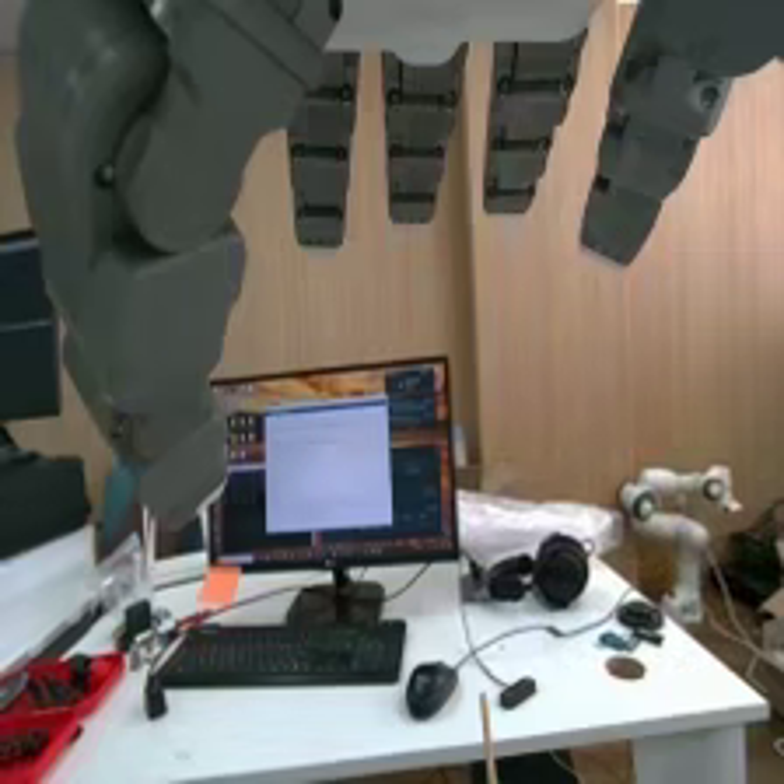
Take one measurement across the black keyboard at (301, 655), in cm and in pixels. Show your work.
Physical size: about 42.2 cm
Endpoints: (169, 660), (400, 652)
Apparent size = sqrt((400 - 169)^2 + (660 - 652)^2) = 231 px
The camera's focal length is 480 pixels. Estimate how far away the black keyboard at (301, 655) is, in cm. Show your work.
Distance = focal length * physical size / apparent size = 480 * 42.2 / 231 = 87.7 cm
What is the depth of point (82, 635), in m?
1.103
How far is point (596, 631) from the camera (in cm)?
85.6
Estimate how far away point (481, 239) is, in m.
2.447
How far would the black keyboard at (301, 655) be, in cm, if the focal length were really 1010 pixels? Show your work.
Distance = focal length * physical size / apparent size = 1010 * 42.2 / 231 = 184.5 cm
